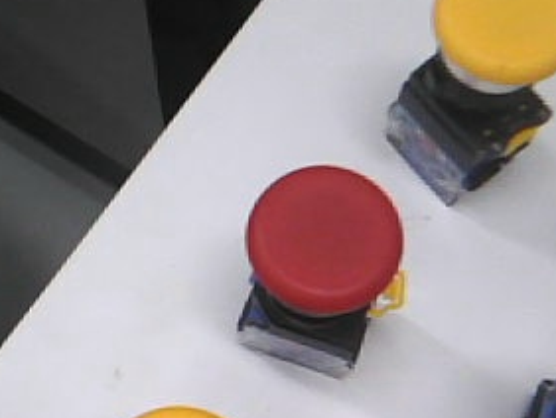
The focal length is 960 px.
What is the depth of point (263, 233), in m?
0.231
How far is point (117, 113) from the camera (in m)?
0.893
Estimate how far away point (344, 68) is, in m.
0.330
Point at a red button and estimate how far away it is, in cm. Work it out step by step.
Position in the image: (324, 227)
Opposite edges: (247, 240), (401, 240)
Apparent size = 401 - 247 = 154 px
True size ≈ 3.7 cm
Depth = focal length * true size / apparent size = 960 * 3.7 / 154 = 23.1 cm
